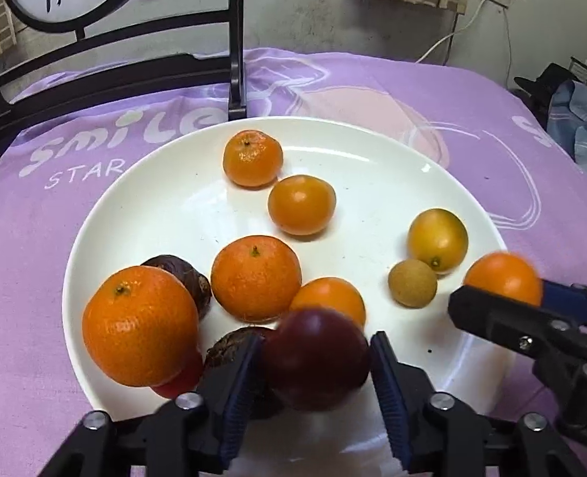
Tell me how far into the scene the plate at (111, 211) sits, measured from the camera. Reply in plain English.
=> Roughly 17.9cm.
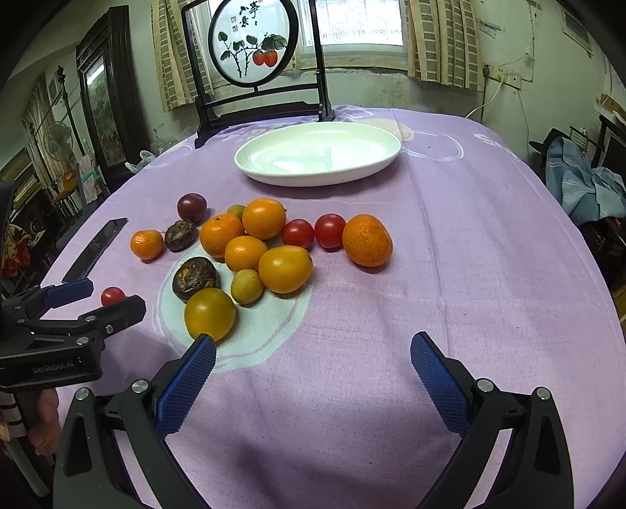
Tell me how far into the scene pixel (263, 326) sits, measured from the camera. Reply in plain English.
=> Roughly 17.2cm.
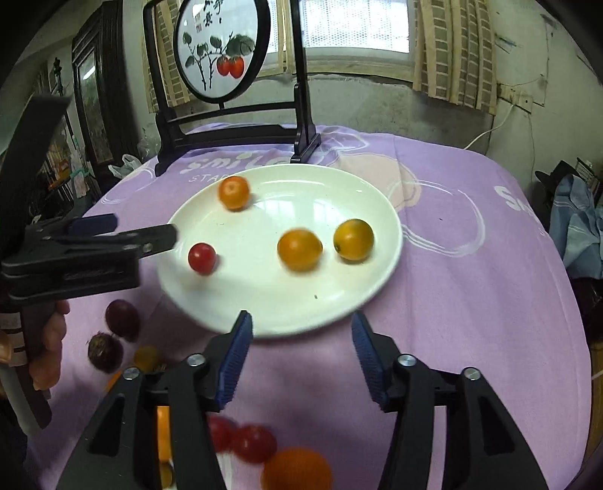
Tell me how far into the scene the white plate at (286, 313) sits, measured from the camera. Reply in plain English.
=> Roughly 18.6cm.
